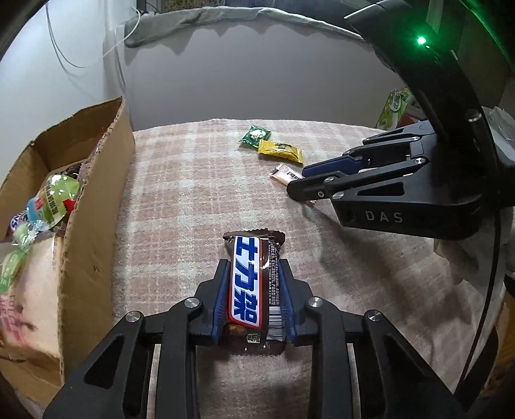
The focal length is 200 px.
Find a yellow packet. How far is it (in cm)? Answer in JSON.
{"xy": [283, 150], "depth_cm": 18.9}
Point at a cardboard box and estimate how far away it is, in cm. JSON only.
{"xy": [100, 127], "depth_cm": 16.0}
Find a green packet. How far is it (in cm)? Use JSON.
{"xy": [256, 133], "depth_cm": 21.2}
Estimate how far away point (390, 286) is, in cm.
12.4
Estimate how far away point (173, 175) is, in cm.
16.9
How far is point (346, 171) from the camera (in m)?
0.14
